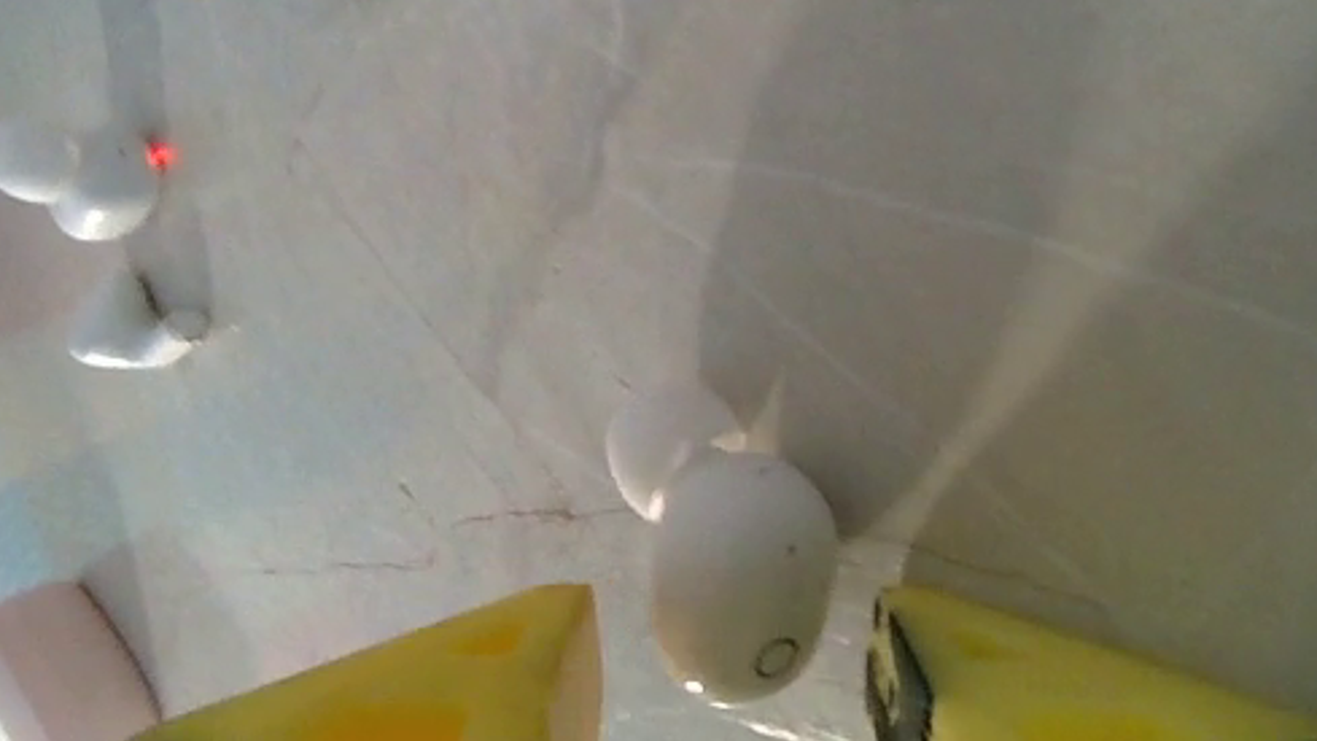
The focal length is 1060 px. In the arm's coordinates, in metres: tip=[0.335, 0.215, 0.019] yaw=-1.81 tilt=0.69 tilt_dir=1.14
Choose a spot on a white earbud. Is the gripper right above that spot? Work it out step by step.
White earbud: pixel (741, 559)
Going straight down, the gripper lands at: (742, 642)
Gap right in the image ≈ 0.002 m
Gap up in the image ≈ 0.012 m
Image right, in the arm's axes = (cos(yaw), sin(yaw)) = (cos(-1.81), sin(-1.81)) = (-0.237, -0.972)
Image up, in the arm's axes = (-sin(yaw), cos(yaw)) = (0.972, -0.237)
Move = gap right × image right + gap up × image up = 0.002 × (-0.237, -0.972) + 0.012 × (0.972, -0.237) = (0.011, -0.005) m
Goal = tip + move = (0.335, 0.215) + (0.011, -0.005) = (0.346, 0.210) m
Distance to move = √(0.011² + (-0.005)²) = 0.012 m
Lined up (within 0.02 m)? 0.012 < 0.02, so yes
